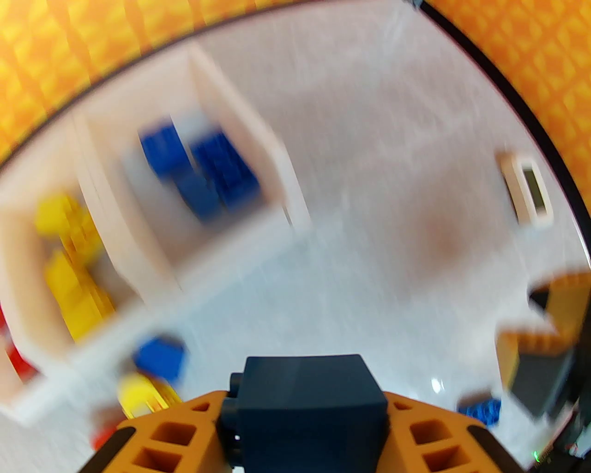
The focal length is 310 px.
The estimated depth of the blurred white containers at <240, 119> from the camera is 197 mm.
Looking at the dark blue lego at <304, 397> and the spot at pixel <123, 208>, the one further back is the spot at pixel <123, 208>.
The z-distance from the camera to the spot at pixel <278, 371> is 83 mm.
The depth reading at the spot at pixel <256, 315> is 243 mm.
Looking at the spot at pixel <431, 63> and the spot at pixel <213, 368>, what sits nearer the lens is the spot at pixel <213, 368>.
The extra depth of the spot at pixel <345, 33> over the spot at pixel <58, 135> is 135 mm.
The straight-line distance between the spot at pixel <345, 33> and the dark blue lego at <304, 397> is 397 mm.
